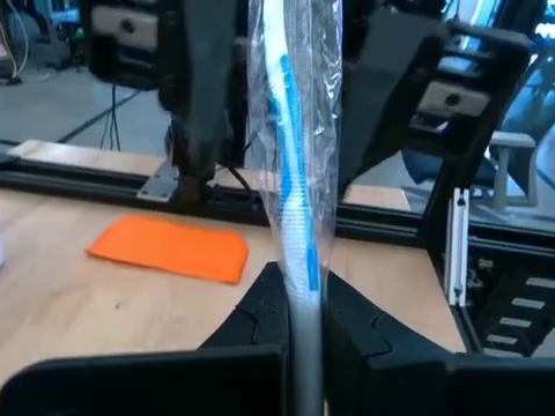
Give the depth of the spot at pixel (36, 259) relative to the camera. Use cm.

Its depth is about 45.0 centimetres.

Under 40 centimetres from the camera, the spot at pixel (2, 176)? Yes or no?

No.

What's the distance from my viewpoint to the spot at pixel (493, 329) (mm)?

614 millimetres.

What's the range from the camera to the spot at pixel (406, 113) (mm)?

152 millimetres or so.

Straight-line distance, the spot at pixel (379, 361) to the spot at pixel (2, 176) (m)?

0.690 metres or so.

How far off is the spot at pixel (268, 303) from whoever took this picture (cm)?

Approximately 7.8 centimetres.

